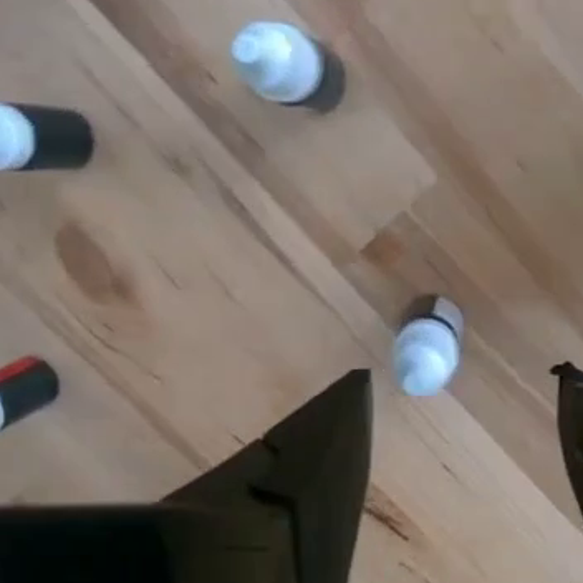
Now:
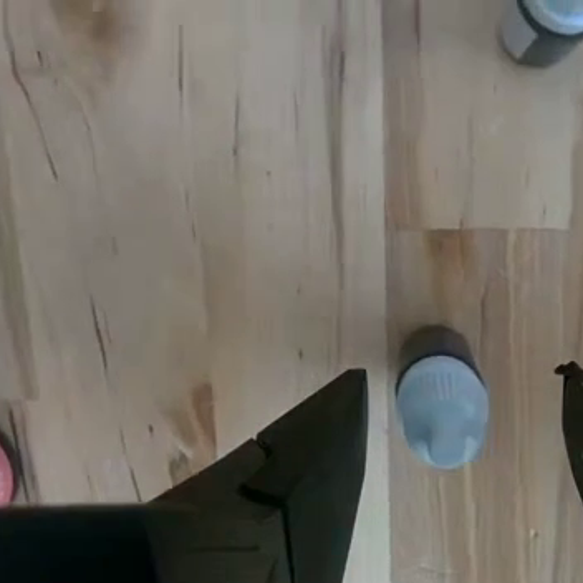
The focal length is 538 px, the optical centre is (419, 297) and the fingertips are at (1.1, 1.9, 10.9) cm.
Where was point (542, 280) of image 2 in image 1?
[448, 219]
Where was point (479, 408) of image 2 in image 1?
[441, 339]
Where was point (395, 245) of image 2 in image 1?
[351, 276]
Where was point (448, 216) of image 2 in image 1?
[364, 232]
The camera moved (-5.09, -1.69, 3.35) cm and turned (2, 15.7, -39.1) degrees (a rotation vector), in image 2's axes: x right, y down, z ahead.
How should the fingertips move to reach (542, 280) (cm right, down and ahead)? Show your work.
Match in image 1: (448, 219)
Lens distortion: small
Corrected for the turn = (448, 219) rotated by (-2, -15.7, 39.1) degrees = (348, 223)
Disparity in x = 348 - 542 = -194 px
Pixels from centre = 348 - 419 = -71 px
Depth = (focal length * move right - pixels from centre * move ahead) / disparity = (538 * (-5.09) - (-71) * 3.35) / (-194) = (-2738.42 - (-237.85)) / (-194) = -2500.57 / (-194) = 12.9 cm
Right of the camera = (x - centre x) * depth / focal length = (542 - 419) * 12.9 / 538 = 2.9 cm
Down from the camera = (y - centre y) * depth / focal length = (280 - 297) * 12.9 / 538 = -0.4 cm
From the fingertips = (right, down, depth) - fingertips = (2.9, -0.4, 12.9) - (1.1, 1.9, 10.9) = (1.8, -2.3, 2.0) cm
Is that point where the fingertips would close? no
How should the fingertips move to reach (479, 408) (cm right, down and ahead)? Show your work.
Match in image 1: (441, 339)
Lens distortion: small
Corrected for the turn = (441, 339) rotated by (-2, -15.7, 39.1) degrees = (263, 313)
Disparity in x = 263 - 479 = -216 px
Pixels from centre = 263 - 419 = -156 px
Depth = (focal length * move right - pixels from centre * move ahead) / disparity = (538 * (-5.09) - (-156) * 3.35) / (-216) = (-2738.42 - (-522.6)) / (-216) = -2215.82 / (-216) = 10.3 cm
Right of the camera = (x - centre x) * depth / focal length = (479 - 419) * 10.3 / 538 = 1.1 cm
Down from the camera = (y - centre y) * depth / focal length = (408 - 297) * 10.3 / 538 = 2.1 cm
From the fingertips = (right, down, depth) - fingertips = (1.1, 2.1, 10.3) - (1.1, 1.9, 10.9) = (0.0, 0.2, -0.6) cm
Is that point where the fingertips would close? yes
